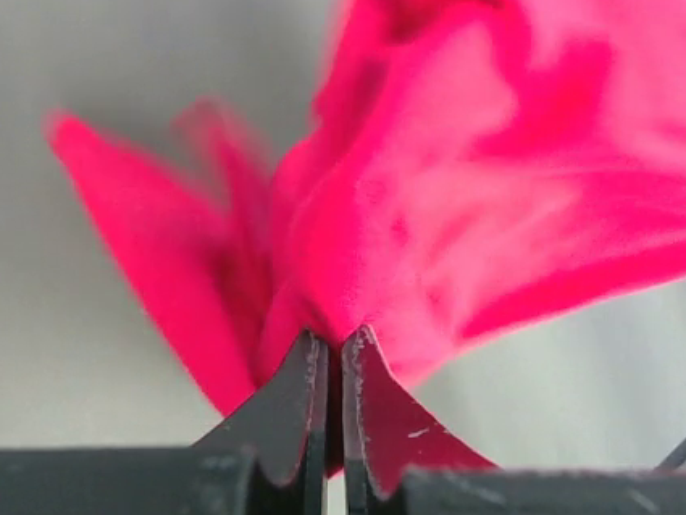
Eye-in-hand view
depth of point <609, 141>: 18.4 cm
depth of the red t-shirt @ <520, 176>: 17.4 cm
depth of point <58, 370>: 34.0 cm
depth of point <57, 159>: 34.3 cm
depth of point <475, 370>: 50.1 cm
depth of point <602, 323>: 58.8 cm
the red t-shirt @ <520, 176> → point <57, 159> length: 26.8 cm
